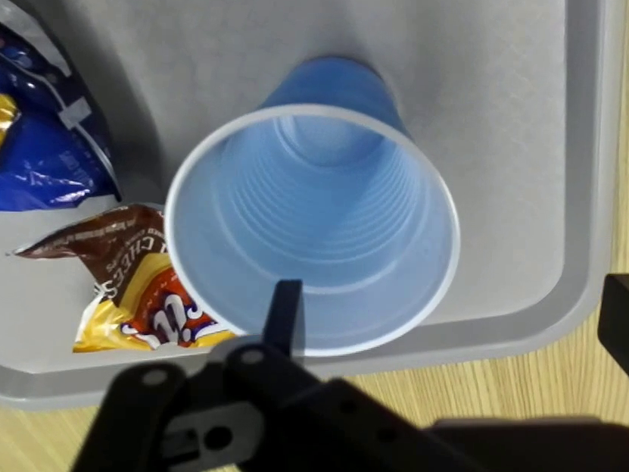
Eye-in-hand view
Estimate the distance that separates the cup @ (x=313, y=213) and the spot at pixel (x=521, y=133). Reply in plain English.

A straight line from the cup @ (x=313, y=213) to the spot at pixel (x=521, y=133) would be 11.3 cm long.

How much distance lies between the spot at pixel (x=454, y=74) and the spot at pixel (x=336, y=249), point to point? Reply in plain English.

The estimated distance from the spot at pixel (x=336, y=249) to the spot at pixel (x=454, y=74) is 10.4 cm.

Is the camera closer to the spot at pixel (x=591, y=470) than to the spot at pixel (x=336, y=249)? Write 1 for yes and 0 for no.

1

Give me the depth of the spot at pixel (x=521, y=133). Reply in plain English.

Along the camera's viewing axis, the spot at pixel (x=521, y=133) is 27.0 cm out.

At what distance from the camera does the cup @ (x=313, y=213) appear? Reply in plain English.

By my estimate, the cup @ (x=313, y=213) is 24.8 cm from the camera.

Using depth, how far is the spot at pixel (x=591, y=470) from the spot at pixel (x=157, y=211)? Reply in plain English.

The real-world distance between the spot at pixel (x=591, y=470) and the spot at pixel (x=157, y=211) is approximately 21.5 cm.

